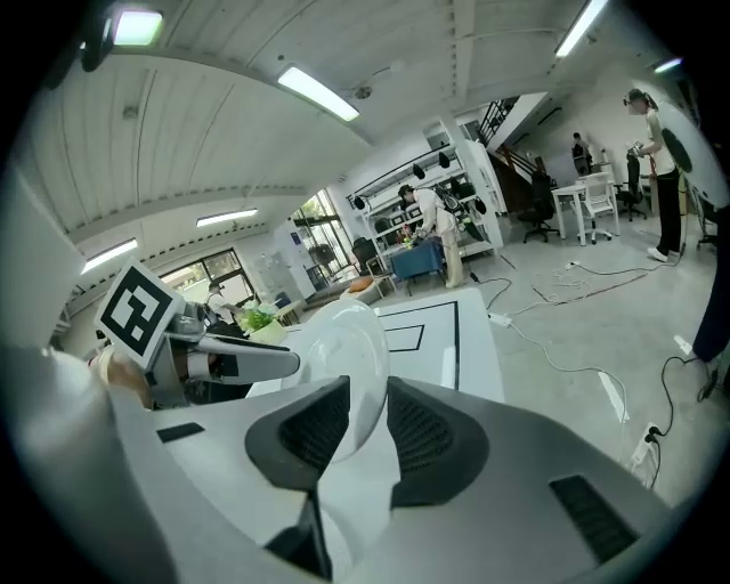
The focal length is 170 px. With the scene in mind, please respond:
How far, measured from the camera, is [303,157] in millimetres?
2452

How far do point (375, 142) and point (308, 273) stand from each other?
3.800 meters

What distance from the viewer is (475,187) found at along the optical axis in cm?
228.9

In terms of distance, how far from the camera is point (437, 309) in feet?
1.064

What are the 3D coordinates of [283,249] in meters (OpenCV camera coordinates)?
(-2.404, -1.263, 4.471)

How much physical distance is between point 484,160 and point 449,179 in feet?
9.321

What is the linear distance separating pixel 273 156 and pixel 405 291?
3.031 metres

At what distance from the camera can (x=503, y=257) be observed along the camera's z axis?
7.167 ft

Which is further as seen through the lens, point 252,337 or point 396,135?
point 396,135

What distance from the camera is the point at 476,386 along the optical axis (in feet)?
0.497

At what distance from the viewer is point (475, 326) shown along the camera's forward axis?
0.232 meters

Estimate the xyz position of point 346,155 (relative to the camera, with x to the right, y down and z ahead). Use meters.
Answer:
(-0.462, -2.850, 2.958)

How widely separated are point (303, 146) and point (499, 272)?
11.197 ft

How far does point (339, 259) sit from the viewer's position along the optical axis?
525.5cm

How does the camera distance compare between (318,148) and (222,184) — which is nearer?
(222,184)

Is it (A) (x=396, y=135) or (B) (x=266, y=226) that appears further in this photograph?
(B) (x=266, y=226)

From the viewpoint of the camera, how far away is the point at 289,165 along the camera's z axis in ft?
8.110

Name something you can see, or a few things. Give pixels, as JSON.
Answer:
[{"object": "plate", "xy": [343, 343]}]
